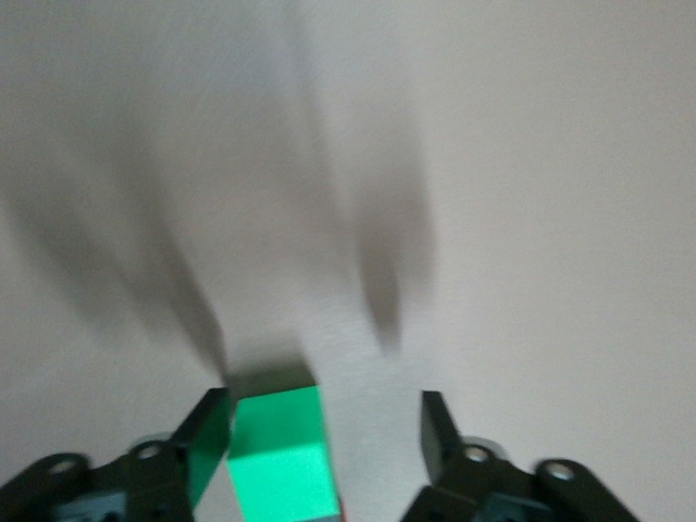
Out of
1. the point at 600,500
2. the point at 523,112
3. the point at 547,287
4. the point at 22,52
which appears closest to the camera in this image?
the point at 600,500

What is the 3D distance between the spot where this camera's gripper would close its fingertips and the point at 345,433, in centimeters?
2.9

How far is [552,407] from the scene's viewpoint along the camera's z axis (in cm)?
20.1

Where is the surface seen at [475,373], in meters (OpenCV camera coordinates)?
(0.056, 0.049, 0.190)

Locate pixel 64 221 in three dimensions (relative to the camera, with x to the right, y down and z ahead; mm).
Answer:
(-99, -15, 145)

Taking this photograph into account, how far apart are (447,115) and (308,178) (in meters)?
0.06

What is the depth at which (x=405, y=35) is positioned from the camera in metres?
0.15

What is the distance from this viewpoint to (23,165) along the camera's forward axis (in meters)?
0.14

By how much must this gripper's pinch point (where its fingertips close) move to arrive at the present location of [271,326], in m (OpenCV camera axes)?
(-0.022, -0.038, 0.005)

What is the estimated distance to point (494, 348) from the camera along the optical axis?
0.616ft

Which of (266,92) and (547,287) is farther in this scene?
(547,287)

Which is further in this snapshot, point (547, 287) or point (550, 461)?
point (547, 287)

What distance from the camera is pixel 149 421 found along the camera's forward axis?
17.3 cm

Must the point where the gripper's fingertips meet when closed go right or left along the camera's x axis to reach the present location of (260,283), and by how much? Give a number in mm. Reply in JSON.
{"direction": "left", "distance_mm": 25}

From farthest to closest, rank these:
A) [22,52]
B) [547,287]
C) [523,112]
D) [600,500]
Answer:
[547,287], [523,112], [22,52], [600,500]

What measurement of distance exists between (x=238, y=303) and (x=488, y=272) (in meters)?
0.10

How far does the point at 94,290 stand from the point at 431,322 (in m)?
0.13

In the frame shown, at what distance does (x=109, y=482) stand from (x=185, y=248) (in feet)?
0.26

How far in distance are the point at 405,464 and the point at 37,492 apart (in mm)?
150

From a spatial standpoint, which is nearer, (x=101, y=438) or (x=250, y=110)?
(x=250, y=110)

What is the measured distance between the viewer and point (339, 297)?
0.558 feet

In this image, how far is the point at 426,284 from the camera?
175mm

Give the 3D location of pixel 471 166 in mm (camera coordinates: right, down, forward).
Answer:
(47, -38, 163)

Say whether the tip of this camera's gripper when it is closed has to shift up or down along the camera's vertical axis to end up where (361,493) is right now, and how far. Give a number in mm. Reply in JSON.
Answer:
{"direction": "down", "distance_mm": 47}

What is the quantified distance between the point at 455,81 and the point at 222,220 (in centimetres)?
9.9

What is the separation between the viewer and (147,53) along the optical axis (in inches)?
5.30

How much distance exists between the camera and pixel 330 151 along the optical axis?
0.504 ft
